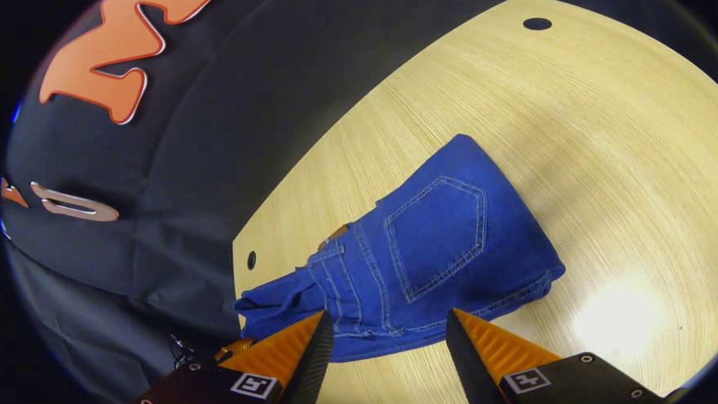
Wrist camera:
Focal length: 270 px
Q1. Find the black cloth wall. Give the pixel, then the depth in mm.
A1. (224, 73), 329 millimeters

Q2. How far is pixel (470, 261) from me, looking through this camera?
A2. 203 millimeters

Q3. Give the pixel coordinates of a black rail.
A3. no black rail in view

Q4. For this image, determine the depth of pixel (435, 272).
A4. 226 millimeters

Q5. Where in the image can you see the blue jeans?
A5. (428, 251)

